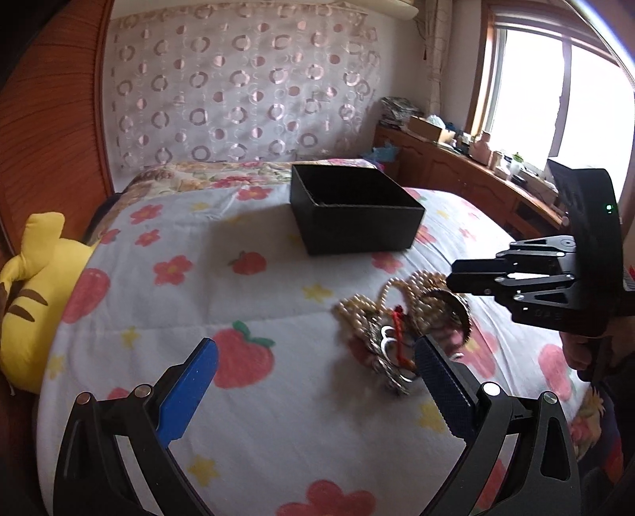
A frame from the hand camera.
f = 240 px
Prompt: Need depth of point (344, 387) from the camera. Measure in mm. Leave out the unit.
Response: 148

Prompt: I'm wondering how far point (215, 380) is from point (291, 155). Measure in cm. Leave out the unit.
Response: 215.4

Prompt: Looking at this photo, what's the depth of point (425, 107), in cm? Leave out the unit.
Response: 170.2

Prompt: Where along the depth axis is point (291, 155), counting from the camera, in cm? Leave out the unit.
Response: 199.1

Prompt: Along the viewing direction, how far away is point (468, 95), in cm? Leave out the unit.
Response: 133.3

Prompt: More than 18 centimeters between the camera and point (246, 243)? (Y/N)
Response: Y

